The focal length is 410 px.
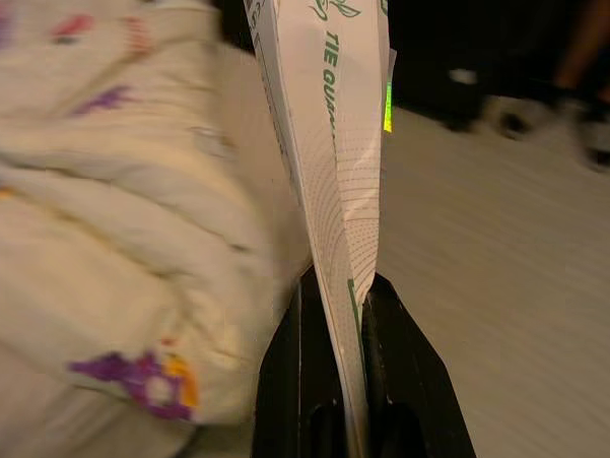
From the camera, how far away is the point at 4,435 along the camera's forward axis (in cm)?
37.3

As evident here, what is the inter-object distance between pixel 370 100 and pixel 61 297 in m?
0.41

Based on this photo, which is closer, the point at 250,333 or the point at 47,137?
the point at 250,333

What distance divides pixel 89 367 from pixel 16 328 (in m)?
0.09

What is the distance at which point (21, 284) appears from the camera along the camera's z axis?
418mm

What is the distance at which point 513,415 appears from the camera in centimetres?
80.8

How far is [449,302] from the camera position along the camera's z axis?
35.85 inches

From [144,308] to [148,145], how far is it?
0.599 feet

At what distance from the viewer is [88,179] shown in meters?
0.49

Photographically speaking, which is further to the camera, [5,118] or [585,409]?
[585,409]

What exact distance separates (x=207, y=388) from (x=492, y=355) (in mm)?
665

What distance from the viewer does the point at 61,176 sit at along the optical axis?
0.49 metres

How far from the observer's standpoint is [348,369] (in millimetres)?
71

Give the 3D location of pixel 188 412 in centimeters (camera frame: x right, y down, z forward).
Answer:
(-11.4, 18.0, 40.4)

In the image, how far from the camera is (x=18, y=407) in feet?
1.26

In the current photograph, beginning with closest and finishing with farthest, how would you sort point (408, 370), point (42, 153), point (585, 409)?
point (408, 370)
point (42, 153)
point (585, 409)

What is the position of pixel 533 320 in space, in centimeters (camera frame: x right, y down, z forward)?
(49.8, 19.9, 89.5)
